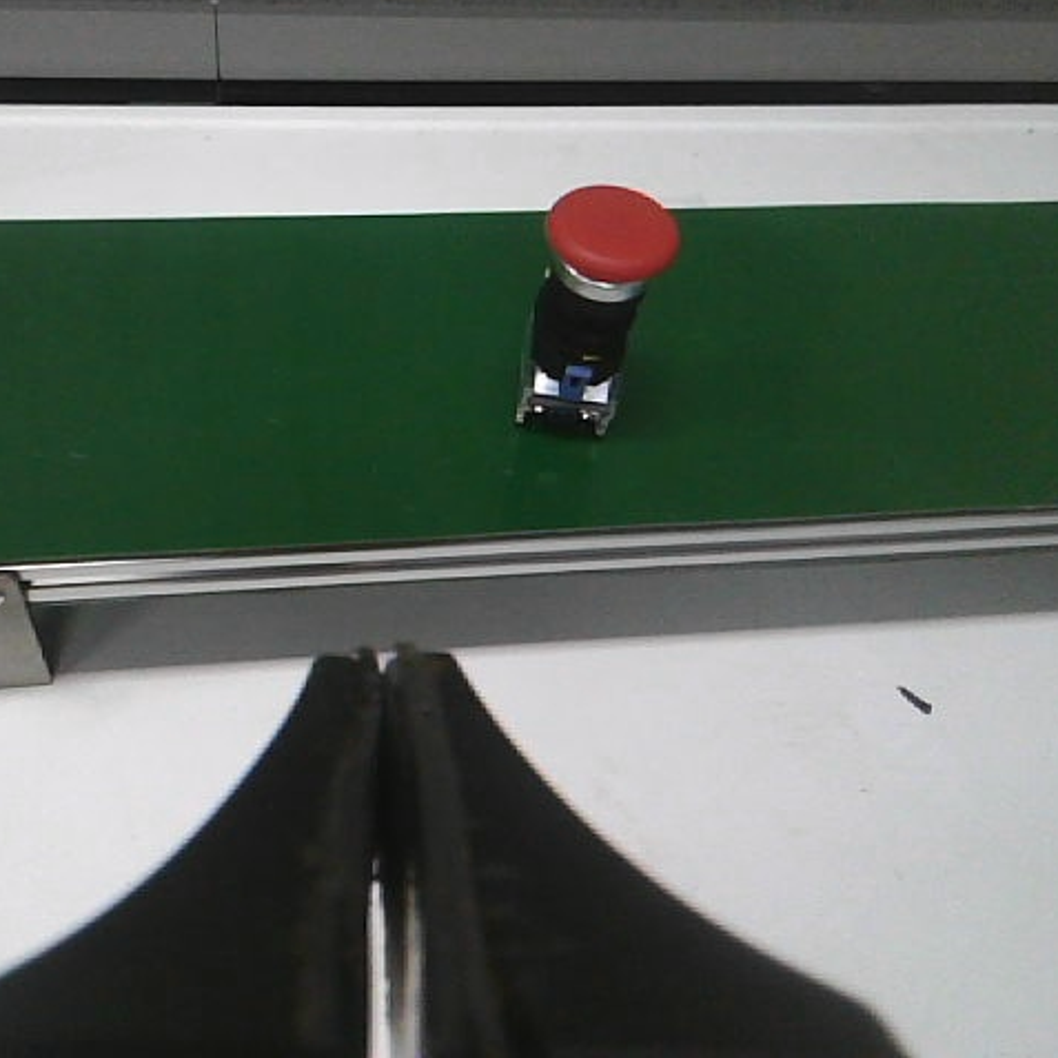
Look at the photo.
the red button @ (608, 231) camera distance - 11.8 inches.
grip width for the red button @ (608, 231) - 1.4 inches.
